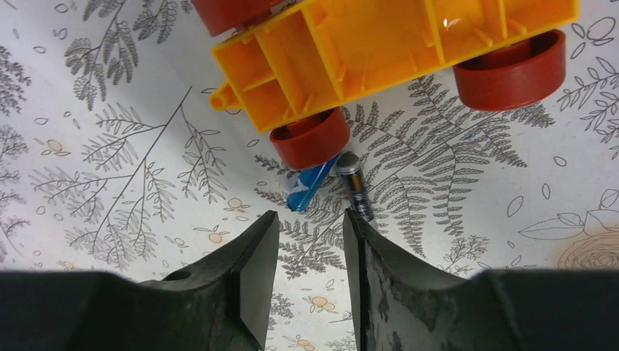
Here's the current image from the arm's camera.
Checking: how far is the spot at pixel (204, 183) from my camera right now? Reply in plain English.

In camera coordinates, the spot at pixel (204, 183) has a depth of 16.3 cm.

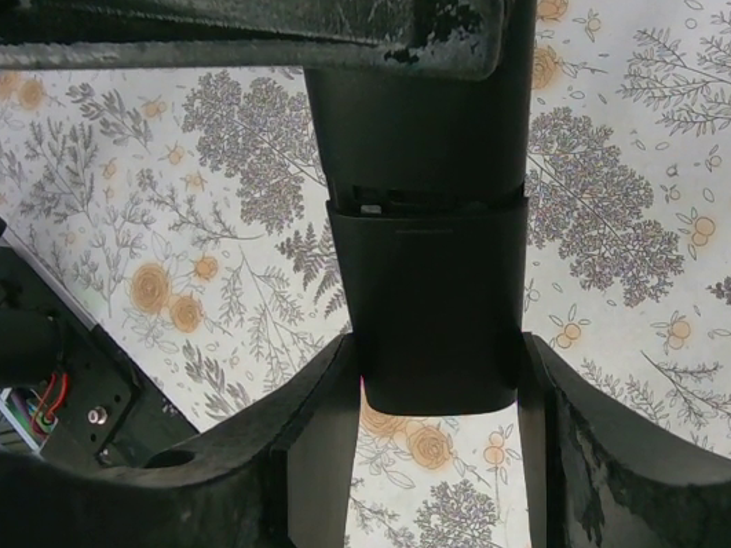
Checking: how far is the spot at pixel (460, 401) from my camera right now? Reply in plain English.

In camera coordinates, the spot at pixel (460, 401) has a depth of 14.6 cm.

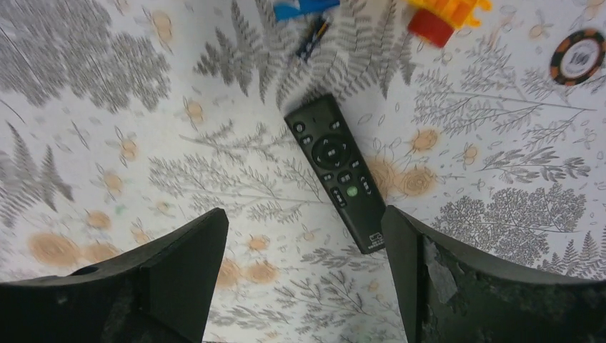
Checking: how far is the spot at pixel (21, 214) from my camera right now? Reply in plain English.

In camera coordinates, the spot at pixel (21, 214) has a depth of 25.8 cm.

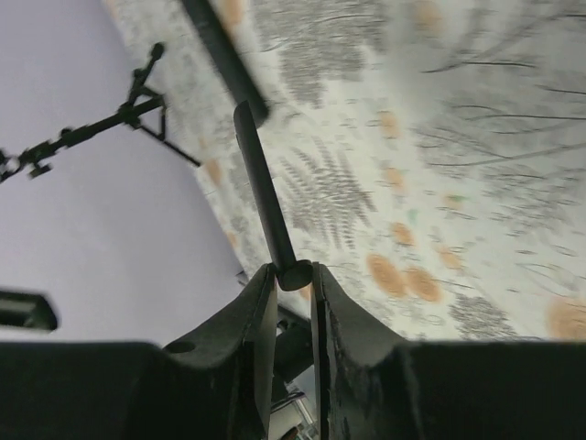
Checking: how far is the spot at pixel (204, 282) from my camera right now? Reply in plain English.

In camera coordinates, the spot at pixel (204, 282) has a depth of 82.8 cm.

